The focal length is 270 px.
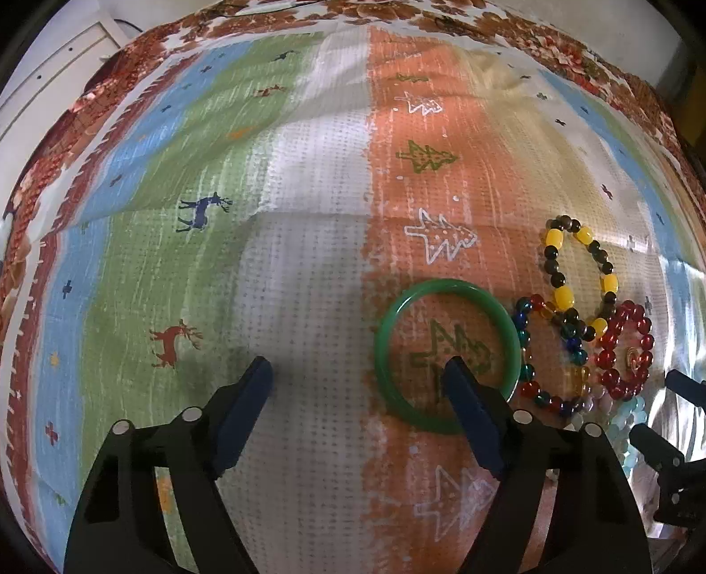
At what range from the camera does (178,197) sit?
152mm

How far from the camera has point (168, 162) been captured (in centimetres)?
16.9

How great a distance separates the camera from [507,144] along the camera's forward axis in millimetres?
182

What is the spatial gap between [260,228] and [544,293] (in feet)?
0.549

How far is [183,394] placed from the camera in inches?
4.17

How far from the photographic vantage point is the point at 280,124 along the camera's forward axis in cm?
17.5

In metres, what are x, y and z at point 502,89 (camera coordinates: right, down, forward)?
(0.180, -0.242, 0.231)

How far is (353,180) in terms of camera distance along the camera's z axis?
15.8 cm

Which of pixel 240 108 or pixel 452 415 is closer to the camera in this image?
pixel 452 415

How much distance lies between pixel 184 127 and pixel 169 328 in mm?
197

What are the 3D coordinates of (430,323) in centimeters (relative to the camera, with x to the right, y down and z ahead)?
(3.7, 1.7, 12.5)

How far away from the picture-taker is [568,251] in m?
0.142

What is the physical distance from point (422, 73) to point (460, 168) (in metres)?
0.164

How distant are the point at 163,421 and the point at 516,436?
14.9 cm

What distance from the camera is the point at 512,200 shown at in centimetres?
15.6

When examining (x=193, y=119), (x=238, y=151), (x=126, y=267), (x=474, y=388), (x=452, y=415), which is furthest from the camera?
(x=193, y=119)

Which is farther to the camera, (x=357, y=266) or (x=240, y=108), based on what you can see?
(x=240, y=108)

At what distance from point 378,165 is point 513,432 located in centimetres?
16.2

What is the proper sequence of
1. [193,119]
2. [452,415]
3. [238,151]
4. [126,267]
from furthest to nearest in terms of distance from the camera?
[193,119] → [238,151] → [126,267] → [452,415]

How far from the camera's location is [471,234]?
0.146 meters

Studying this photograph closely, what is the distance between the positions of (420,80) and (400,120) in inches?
3.76

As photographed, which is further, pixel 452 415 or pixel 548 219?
pixel 548 219

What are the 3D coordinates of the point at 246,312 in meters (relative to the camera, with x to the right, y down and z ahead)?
(-0.051, 0.012, 0.123)
